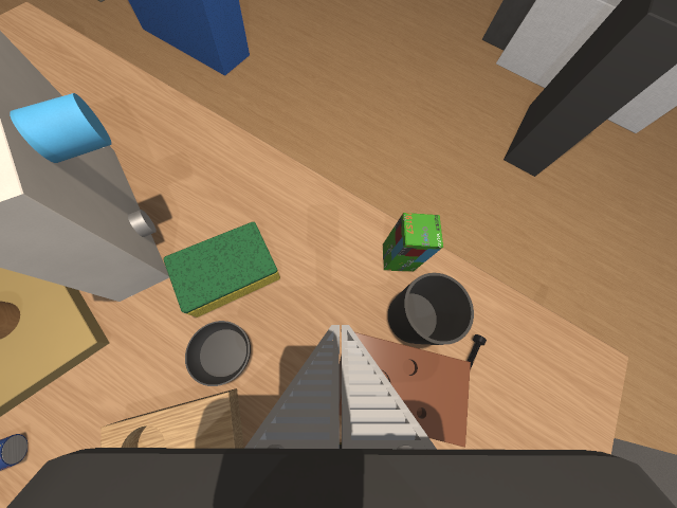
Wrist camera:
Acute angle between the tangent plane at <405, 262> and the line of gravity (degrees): 0°
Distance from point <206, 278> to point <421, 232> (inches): 7.5 inches
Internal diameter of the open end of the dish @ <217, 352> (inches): 2.0 inches
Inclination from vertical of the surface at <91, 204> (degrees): 0°
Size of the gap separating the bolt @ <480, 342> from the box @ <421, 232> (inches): 3.4 inches
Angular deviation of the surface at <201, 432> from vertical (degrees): 90°
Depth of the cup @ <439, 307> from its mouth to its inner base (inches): 2.3 inches
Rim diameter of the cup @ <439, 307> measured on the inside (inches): 2.1 inches
